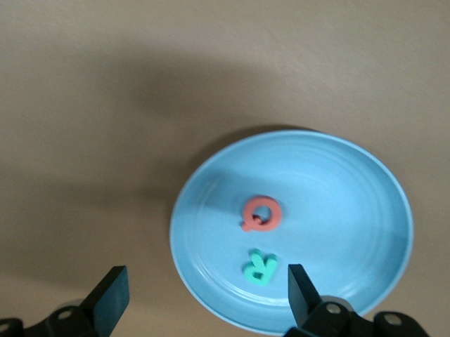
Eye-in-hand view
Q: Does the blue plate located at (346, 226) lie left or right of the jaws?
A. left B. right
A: B
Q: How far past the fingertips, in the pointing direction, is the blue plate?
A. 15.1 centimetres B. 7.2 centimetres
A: B
